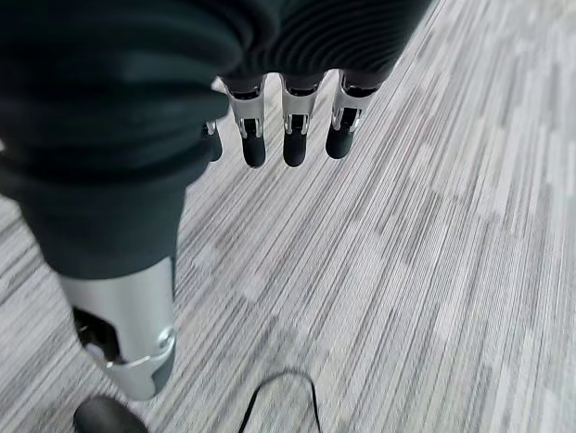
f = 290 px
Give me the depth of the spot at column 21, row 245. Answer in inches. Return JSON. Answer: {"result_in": 17.4}
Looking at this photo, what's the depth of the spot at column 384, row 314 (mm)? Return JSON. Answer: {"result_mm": 571}
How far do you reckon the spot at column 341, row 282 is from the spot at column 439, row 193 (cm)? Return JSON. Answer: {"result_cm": 36.1}
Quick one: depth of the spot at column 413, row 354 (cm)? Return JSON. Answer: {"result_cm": 55.1}
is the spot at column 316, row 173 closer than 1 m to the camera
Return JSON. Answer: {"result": true}
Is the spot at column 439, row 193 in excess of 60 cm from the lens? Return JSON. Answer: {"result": true}
